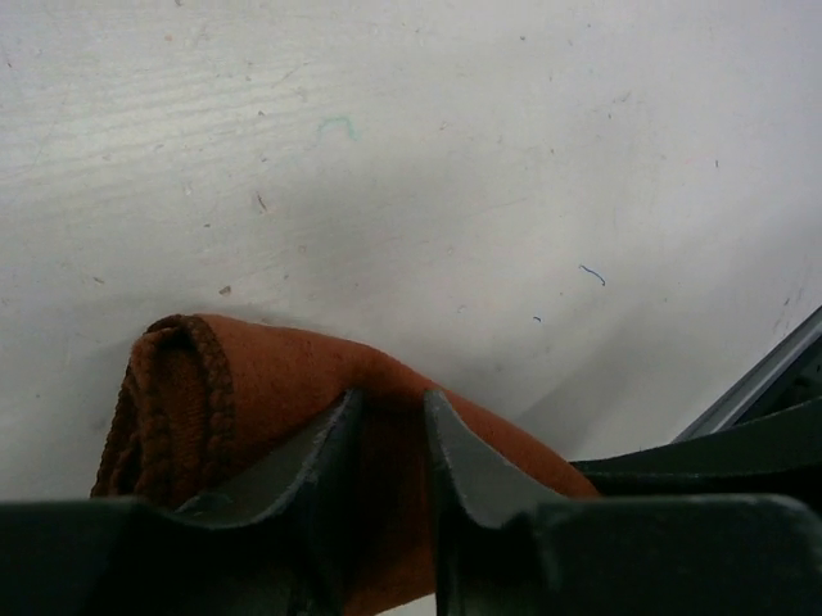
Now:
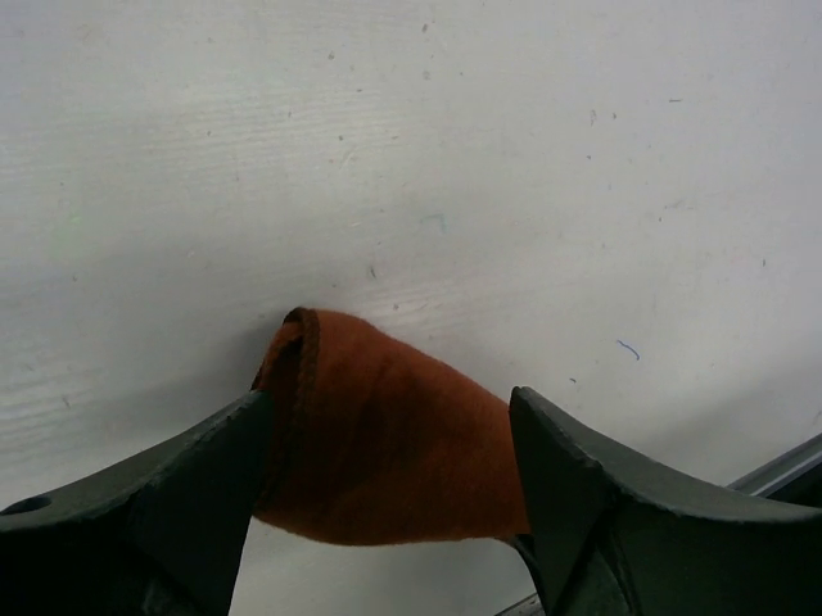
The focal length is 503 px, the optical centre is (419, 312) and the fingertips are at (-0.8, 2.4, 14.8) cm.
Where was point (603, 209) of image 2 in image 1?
[546, 105]
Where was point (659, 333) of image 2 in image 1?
[623, 252]
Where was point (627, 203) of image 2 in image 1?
[572, 96]
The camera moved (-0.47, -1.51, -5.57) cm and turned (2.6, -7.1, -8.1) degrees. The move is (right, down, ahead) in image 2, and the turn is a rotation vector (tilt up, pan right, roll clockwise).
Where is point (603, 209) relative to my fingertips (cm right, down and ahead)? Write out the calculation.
Match in image 1: (546, 105)
Lens distortion: small
Without the rotation = (546, 105) rotated by (-2.6, 7.1, 8.1) degrees = (639, 148)
Parallax in y = 148 - 209 = -61 px
Pixels from centre = 148 - 312 = -164 px
Depth = (focal length * move down - pixels from centre * move ahead) / parallax = (503 * (-1.51) - (-164) * (-5.57)) / (-61) = (-759.53 - 913.48) / (-61) = -1673.01 / (-61) = 27.4 cm
Right of the camera = (x - centre x) * depth / focal length = (603 - 419) * 27.4 / 503 = 10.0 cm
Down from the camera = (y - centre y) * depth / focal length = (209 - 312) * 27.4 / 503 = -5.6 cm
From the fingertips = (right, down, depth) - fingertips = (10.0, -5.6, 27.4) - (-0.8, 2.4, 14.8) = (10.8, -8.0, 12.6) cm
Would closing now pinch that exact spot? no
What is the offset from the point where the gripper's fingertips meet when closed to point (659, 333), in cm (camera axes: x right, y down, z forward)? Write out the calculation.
Match in image 1: (623, 252)
Lens distortion: small
Without the rotation = (623, 252) rotated by (-2.6, 7.1, 8.1) degrees = (704, 308)
Parallax in x = 704 - 659 = 45 px
Pixels from centre = 704 - 419 = 285 px
Depth = (focal length * move right - pixels from centre * move ahead) / parallax = (503 * (-0.47) - 285 * (-5.57)) / 45 = (-236.41 - (-1587.45)) / 45 = 1351.04 / 45 = 30.0 cm
Right of the camera: about 14.5 cm
Down from the camera: about 1.3 cm
From the fingertips = (right, down, depth) - fingertips = (14.5, 1.3, 30.0) - (-0.8, 2.4, 14.8) = (15.3, -1.1, 15.2) cm
Would closing now pinch that exact spot? no
